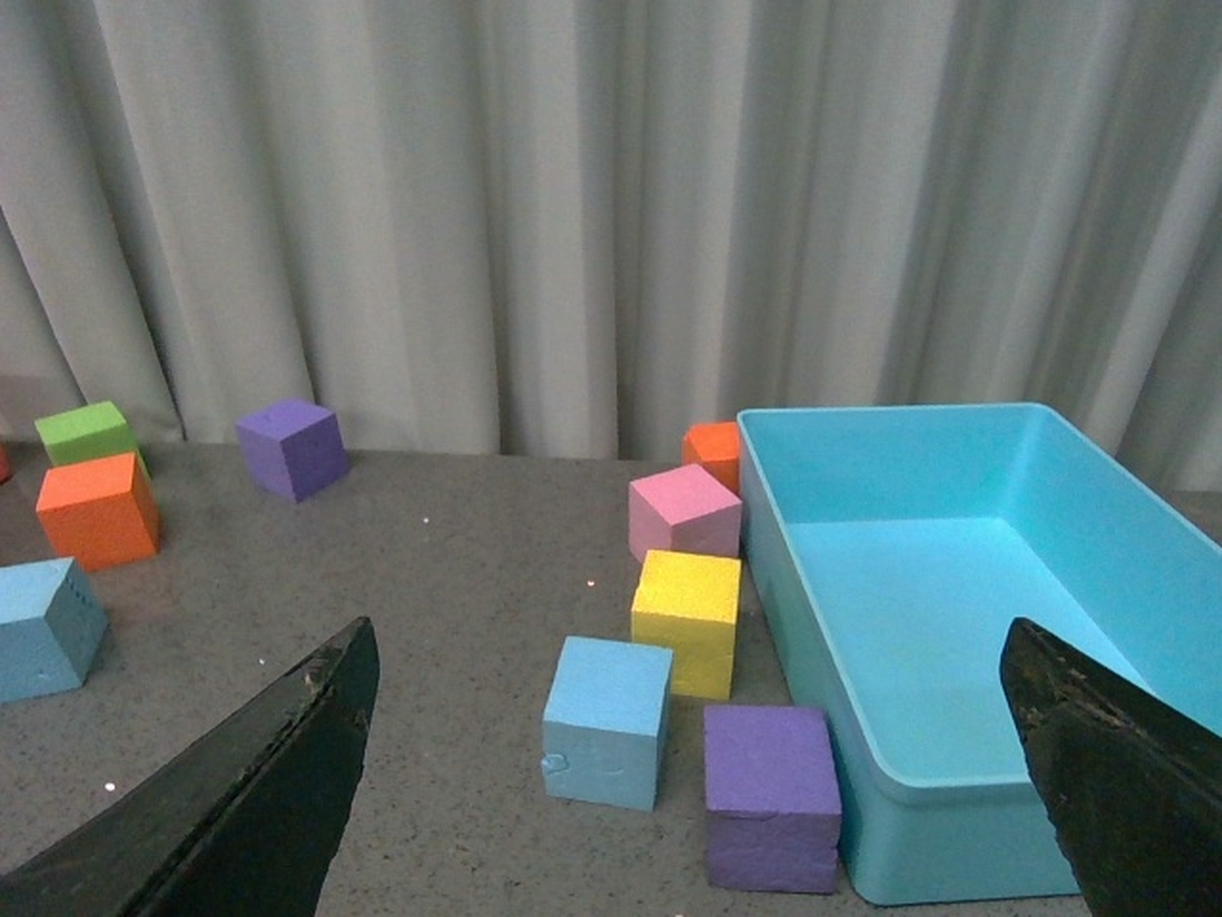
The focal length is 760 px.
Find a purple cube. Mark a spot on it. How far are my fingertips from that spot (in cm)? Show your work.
Where the fingertips would meet: pixel (671, 638), depth ~ 10.0 cm
Purple cube: pixel (770, 772), depth ~ 34.5 cm
Forward = object depth - fingertip depth = 34.5 - 10.0 = 24.5 cm
Right of the fingertips ~ 6.4 cm
Down from the fingertips ~ 11.6 cm
Distance = sqrt(forward**2 + right**2 + down**2) = sqrt(24.5**2 + 6.4**2 + 11.6**2) = 27.9 cm
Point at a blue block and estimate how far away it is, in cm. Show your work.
Position in the image: (608, 702)
Edges: (593, 801), (616, 642)
Size in pixels = sqrt((616 - 593)**2 + (801 - 642)**2) = 161 px
True size ~ 8.2 cm
Distance from the camera = focal length * true size / size in pixels = 760 * 8.2 / 161 = 38.7 cm
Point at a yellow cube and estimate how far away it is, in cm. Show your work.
Position in the image: (684, 606)
Edges: (677, 692), (690, 555)
Size in pixels = sqrt((690 - 677)**2 + (692 - 555)**2) = 138 px
True size ~ 8.3 cm
Distance from the camera = focal length * true size / size in pixels = 760 * 8.3 / 138 = 45.7 cm
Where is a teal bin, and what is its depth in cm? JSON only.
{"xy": [909, 530], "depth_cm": 60.7}
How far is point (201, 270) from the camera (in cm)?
63.2
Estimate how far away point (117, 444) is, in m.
0.646
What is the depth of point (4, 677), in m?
0.448
